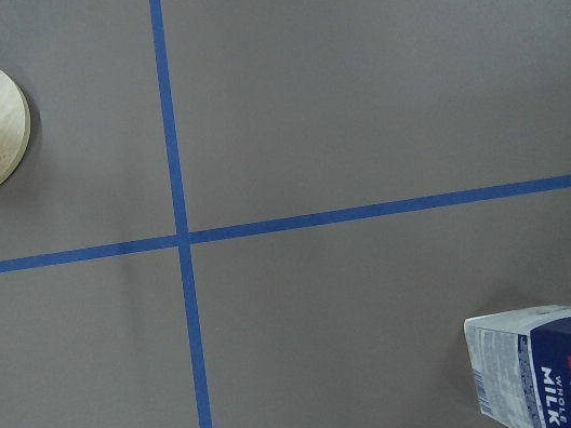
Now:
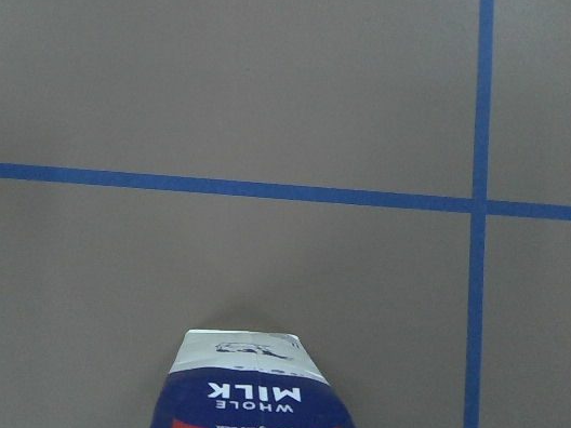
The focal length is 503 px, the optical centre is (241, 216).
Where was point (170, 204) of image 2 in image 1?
[419, 221]
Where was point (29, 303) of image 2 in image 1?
[328, 325]
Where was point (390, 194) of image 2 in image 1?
out of view
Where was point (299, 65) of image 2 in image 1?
[490, 88]
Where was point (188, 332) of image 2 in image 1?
[466, 321]
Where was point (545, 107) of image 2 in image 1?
out of view
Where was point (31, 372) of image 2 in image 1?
[345, 382]
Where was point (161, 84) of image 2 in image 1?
[384, 130]
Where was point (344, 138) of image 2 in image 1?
[545, 136]
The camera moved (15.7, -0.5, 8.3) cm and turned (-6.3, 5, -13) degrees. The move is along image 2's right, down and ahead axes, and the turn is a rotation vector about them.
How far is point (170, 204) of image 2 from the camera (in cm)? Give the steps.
Same point in image 1: (419, 221)
Lens distortion: small
Corrected for the turn = (419, 221) rotated by (6.3, -5, 13) degrees = (372, 201)
Disparity in x = 372 - 170 = 202 px
Pixels from centre = 372 - 241 = 131 px
Depth = (focal length * move right - pixels from centre * move ahead) / disparity = (503 * 15.7 - 131 * 8.3) / 202 = (7897.1 - 1087.3) / 202 = 6809.8 / 202 = 33.7 cm
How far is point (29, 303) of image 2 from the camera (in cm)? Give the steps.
Same point in image 1: (328, 325)
Lens distortion: small
Corrected for the turn = (328, 325) rotated by (6.3, -5, 13) degrees = (263, 279)
Disparity in x = 263 - 29 = 234 px
Pixels from centre = 263 - 241 = 22 px
Depth = (focal length * move right - pixels from centre * move ahead) / disparity = (503 * 15.7 - 22 * 8.3) / 234 = (7897.1 - 182.6) / 234 = 7714.5 / 234 = 33.0 cm
